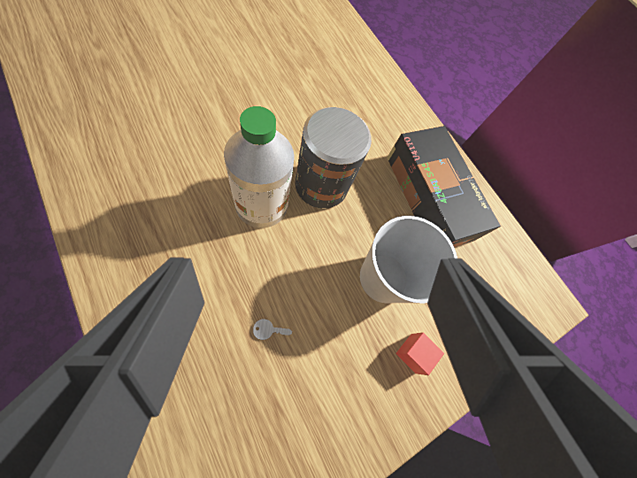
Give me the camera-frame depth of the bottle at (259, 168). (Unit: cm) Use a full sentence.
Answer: From the lens, the bottle at (259, 168) is about 27.1 cm away.
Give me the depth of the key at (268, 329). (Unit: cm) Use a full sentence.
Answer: From the lens, the key at (268, 329) is about 33.2 cm away.
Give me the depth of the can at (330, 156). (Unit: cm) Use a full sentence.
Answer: From the lens, the can at (330, 156) is about 29.9 cm away.
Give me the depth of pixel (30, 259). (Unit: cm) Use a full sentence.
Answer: From the lens, pixel (30, 259) is about 118.1 cm away.
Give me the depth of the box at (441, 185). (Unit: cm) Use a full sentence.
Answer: From the lens, the box at (441, 185) is about 37.8 cm away.
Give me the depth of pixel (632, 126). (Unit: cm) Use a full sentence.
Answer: From the lens, pixel (632, 126) is about 108.4 cm away.
